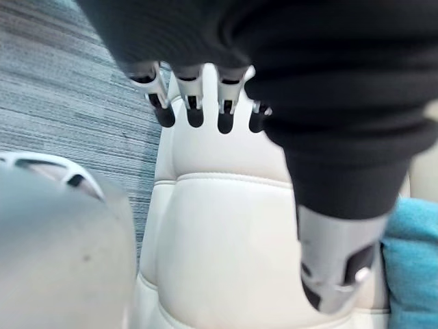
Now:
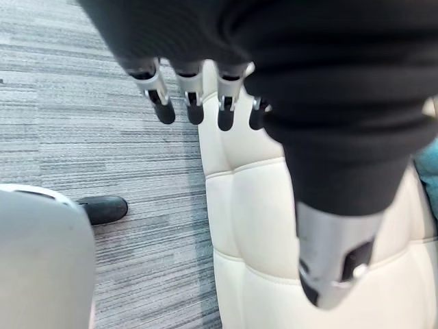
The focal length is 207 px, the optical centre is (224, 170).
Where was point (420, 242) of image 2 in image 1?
[366, 312]
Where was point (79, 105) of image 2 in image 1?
[36, 75]
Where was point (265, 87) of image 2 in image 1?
on the gripper
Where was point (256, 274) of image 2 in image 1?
[161, 311]
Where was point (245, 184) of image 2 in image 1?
[178, 197]
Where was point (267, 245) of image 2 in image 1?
[178, 276]
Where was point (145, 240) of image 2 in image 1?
hidden
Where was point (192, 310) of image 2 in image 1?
out of view
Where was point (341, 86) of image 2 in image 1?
on the gripper
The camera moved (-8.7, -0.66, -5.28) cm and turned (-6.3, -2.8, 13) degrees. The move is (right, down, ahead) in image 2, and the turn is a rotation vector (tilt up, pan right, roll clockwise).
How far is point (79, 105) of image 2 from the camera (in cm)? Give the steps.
Same point in image 1: (36, 75)
Lens distortion: small
Corrected for the turn = (36, 75) rotated by (6.3, 2.8, -13) degrees = (27, 96)
Shift in x = 27 - 79 = -52 px
Pixels from centre = 27 - 224 = -197 px
Depth = (focal length * move right - pixels from centre * move ahead) / shift = (207 * (-8.7) - (-197) * (-5.28)) / (-52) = (-1800.9 - 1040.16) / (-52) = -2841.06 / (-52) = 54.6 cm
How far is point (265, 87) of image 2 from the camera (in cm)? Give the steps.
Same point in image 1: it moves with the camera, so can't triangulate
Depth by eye: about 5.4 cm
